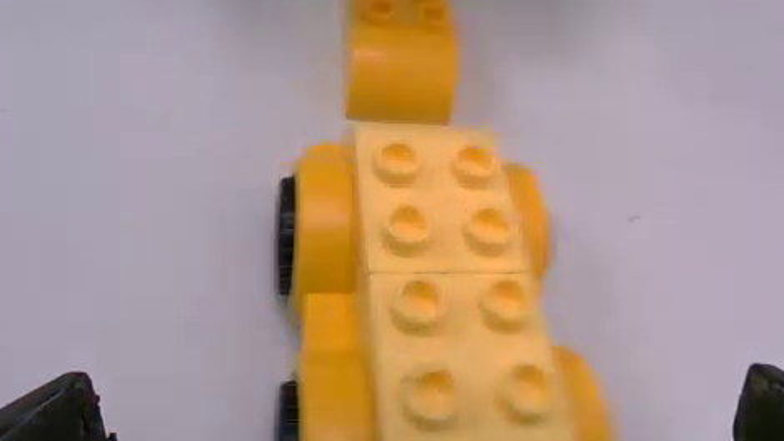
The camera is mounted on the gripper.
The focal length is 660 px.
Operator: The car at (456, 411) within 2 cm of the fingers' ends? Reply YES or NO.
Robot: YES.
